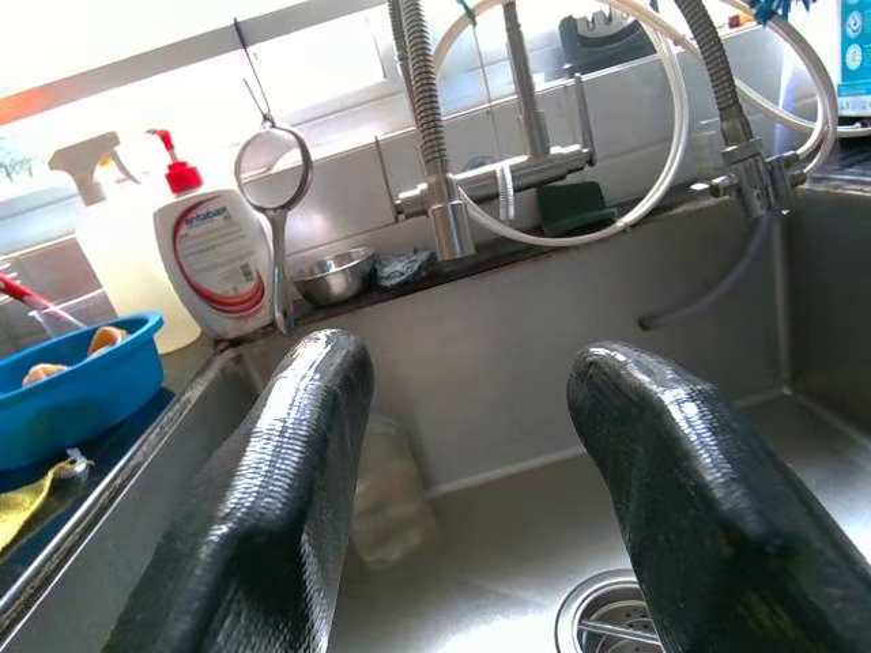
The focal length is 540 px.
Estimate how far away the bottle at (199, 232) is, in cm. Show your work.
Real span ≈ 9.1 cm
Edge pixels: (159, 241), (261, 219)
Apparent span = sqrt((261 - 159)^2 + (241 - 219)^2) = 104 px
Distance from the camera = focal length * real span / apparent span = 540 * 9.1 / 104 = 47.2 cm
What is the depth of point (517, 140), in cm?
51.8
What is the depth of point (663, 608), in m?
0.072
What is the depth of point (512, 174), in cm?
49.9
